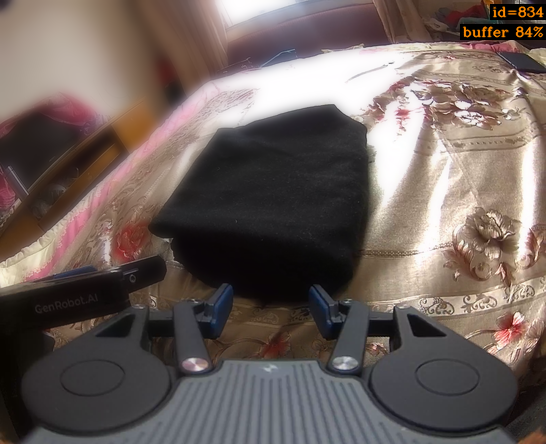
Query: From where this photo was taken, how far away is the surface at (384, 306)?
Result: 16.6cm.
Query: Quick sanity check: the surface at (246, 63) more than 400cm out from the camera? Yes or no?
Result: No.
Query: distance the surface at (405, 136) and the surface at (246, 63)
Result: 188.8cm.
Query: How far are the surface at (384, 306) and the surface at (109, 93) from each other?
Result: 227.0cm.
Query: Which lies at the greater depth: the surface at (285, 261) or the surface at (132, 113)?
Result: The surface at (132, 113).
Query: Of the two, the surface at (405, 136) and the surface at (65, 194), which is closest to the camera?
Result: The surface at (405, 136).
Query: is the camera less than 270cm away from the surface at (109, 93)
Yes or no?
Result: Yes.
